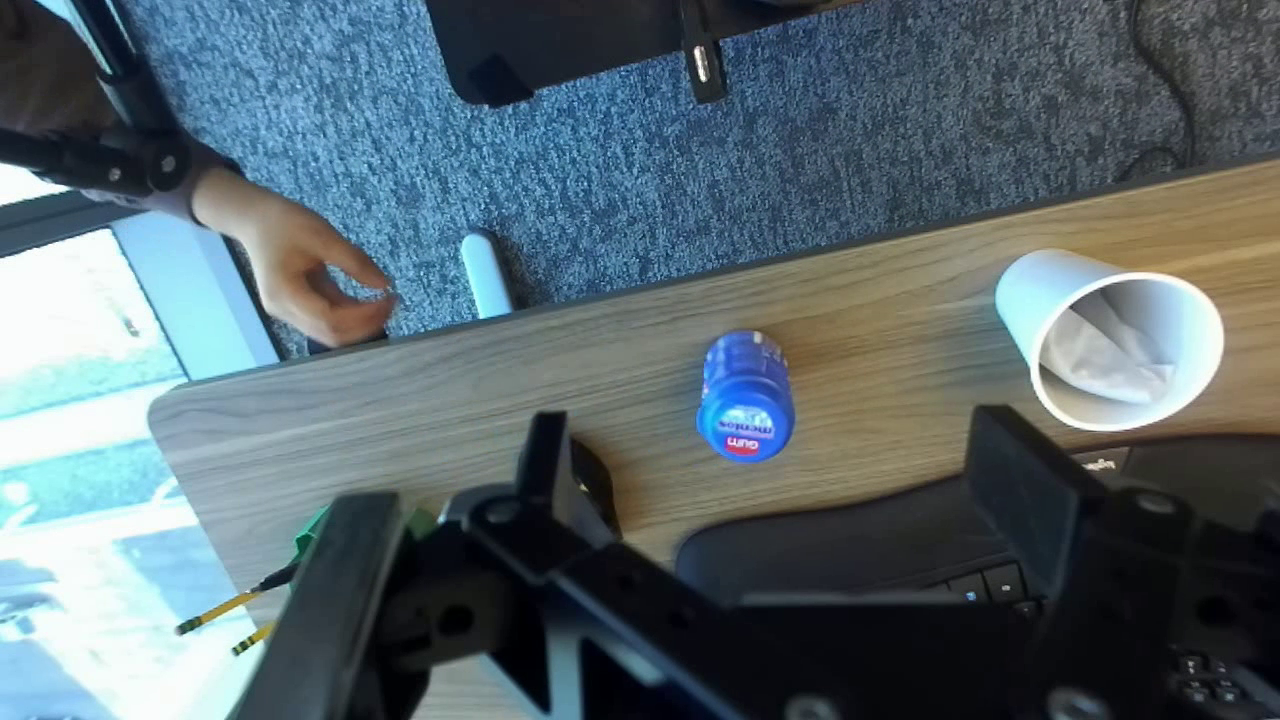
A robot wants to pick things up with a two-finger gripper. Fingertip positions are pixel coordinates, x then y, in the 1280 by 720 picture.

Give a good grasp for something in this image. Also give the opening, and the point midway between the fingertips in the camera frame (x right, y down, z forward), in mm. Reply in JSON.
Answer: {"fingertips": [[681, 402], [807, 405]], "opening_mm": 77, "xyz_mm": [65, 28, 455]}

